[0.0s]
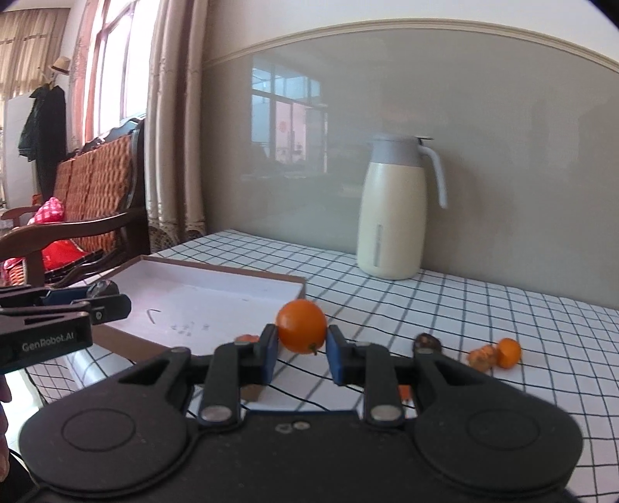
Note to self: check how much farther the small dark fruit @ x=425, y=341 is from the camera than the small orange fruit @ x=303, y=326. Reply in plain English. From the viewpoint, the small dark fruit @ x=425, y=341 is farther than the small orange fruit @ x=303, y=326 by approximately 174 mm.
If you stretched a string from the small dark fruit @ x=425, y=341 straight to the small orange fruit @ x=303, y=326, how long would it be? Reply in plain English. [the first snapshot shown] A straight line from the small dark fruit @ x=425, y=341 to the small orange fruit @ x=303, y=326 would be 235 mm long.
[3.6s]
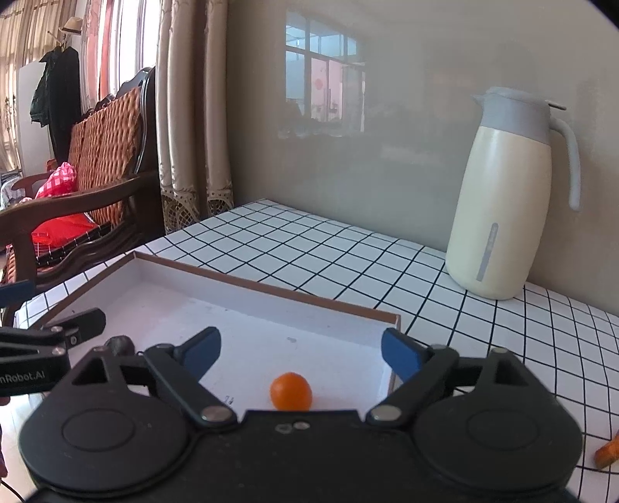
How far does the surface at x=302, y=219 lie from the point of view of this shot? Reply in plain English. The surface at x=302, y=219 appears at a camera distance of 547 mm.
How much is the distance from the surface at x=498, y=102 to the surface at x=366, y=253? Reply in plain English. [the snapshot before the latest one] As the crow flies, the surface at x=498, y=102 to the surface at x=366, y=253 is 426 mm.
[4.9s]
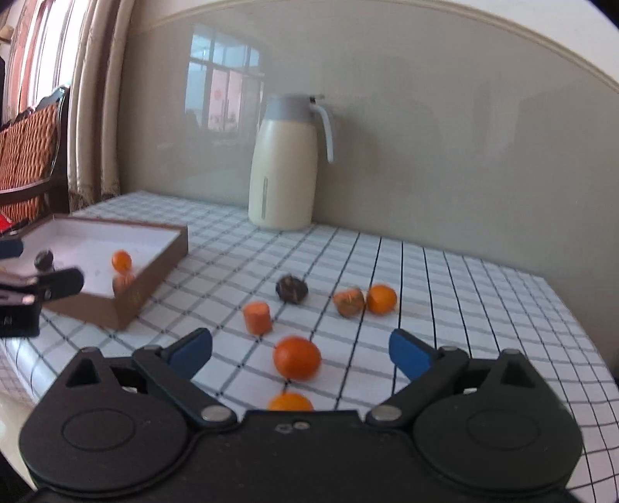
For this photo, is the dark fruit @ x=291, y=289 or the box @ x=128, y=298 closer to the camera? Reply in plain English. Of the dark fruit @ x=291, y=289 and the box @ x=128, y=298, nearest the camera position is the box.
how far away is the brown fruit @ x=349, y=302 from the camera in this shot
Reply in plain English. The z-distance from the camera to the brown fruit @ x=349, y=302 is 327 mm.
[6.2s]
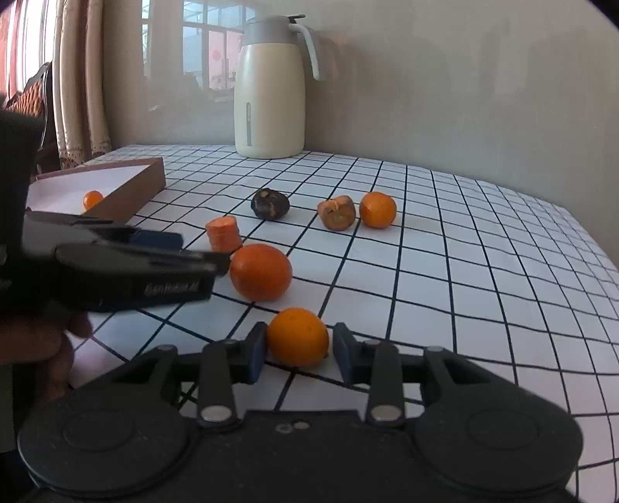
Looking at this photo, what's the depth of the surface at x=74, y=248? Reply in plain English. The surface at x=74, y=248 is at a depth of 88 mm.
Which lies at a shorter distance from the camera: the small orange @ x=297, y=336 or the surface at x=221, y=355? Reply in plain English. In this photo, of the small orange @ x=297, y=336 and the surface at x=221, y=355, the one closer to the camera is the surface at x=221, y=355.
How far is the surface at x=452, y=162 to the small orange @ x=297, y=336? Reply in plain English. Straight-line distance, the surface at x=452, y=162 to the small orange @ x=297, y=336: 512 mm.
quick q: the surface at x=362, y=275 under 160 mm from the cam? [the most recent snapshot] No
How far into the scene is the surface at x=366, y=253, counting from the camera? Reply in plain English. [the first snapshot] The distance between the lens and the surface at x=366, y=253 is 540 mm.
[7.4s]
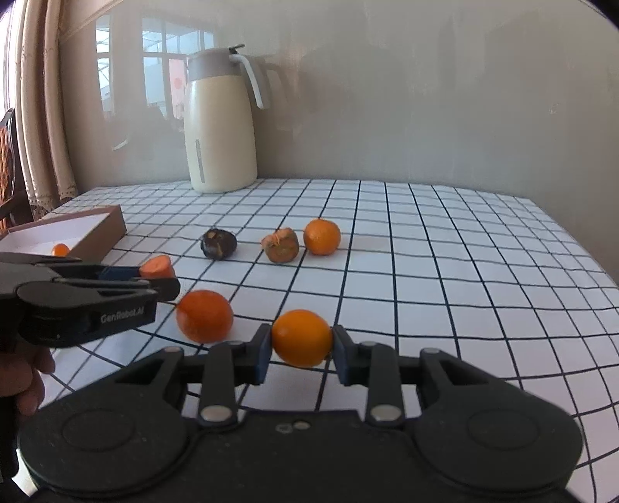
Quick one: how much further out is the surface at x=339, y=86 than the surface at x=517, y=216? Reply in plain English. Along the optical axis, the surface at x=339, y=86 lies beyond the surface at x=517, y=216 by 78 mm.
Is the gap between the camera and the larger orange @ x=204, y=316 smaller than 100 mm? No
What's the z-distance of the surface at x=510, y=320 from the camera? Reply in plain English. The camera sees the surface at x=510, y=320 at a depth of 198 mm.
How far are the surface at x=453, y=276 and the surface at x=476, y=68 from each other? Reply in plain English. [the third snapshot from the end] The distance of the surface at x=453, y=276 from the surface at x=476, y=68 is about 436 mm.
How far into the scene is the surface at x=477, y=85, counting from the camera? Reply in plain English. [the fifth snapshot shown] The surface at x=477, y=85 lies at roughly 391 mm from the camera.
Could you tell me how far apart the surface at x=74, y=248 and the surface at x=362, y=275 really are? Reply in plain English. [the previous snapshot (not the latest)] A straight line from the surface at x=74, y=248 to the surface at x=362, y=275 would be 197 mm long.
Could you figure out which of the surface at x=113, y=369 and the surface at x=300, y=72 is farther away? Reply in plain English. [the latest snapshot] Of the surface at x=113, y=369 and the surface at x=300, y=72, the one with the larger depth is the surface at x=300, y=72.
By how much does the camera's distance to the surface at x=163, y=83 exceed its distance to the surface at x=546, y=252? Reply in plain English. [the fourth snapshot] Behind the surface at x=546, y=252, at a greater camera distance, sits the surface at x=163, y=83, by 309 mm.
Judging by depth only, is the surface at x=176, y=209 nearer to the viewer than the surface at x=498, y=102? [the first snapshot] No
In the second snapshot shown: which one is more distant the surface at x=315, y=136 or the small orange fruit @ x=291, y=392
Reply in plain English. Of the two, the surface at x=315, y=136 and the small orange fruit @ x=291, y=392, the farther is the surface at x=315, y=136.
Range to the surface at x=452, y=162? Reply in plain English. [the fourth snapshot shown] Looking through the camera, the surface at x=452, y=162 is about 481 mm away.
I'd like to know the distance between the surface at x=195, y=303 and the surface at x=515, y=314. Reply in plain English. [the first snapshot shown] The actual distance between the surface at x=195, y=303 and the surface at x=515, y=314 is close to 537 mm.
